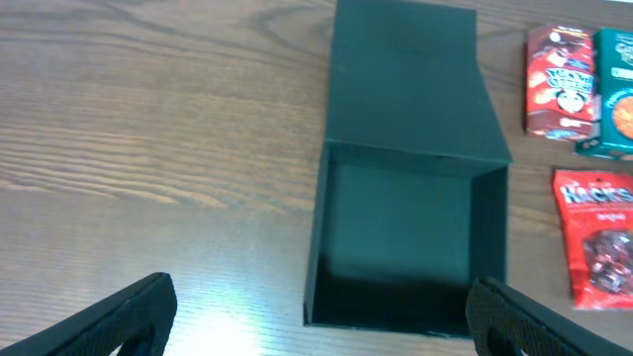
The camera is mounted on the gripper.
The lateral offset of the box at [411, 203] from the gripper fingertips is 4.6 in right.
The along-axis distance from the fingertips to the box at [411, 203] works out to 11.0 in.
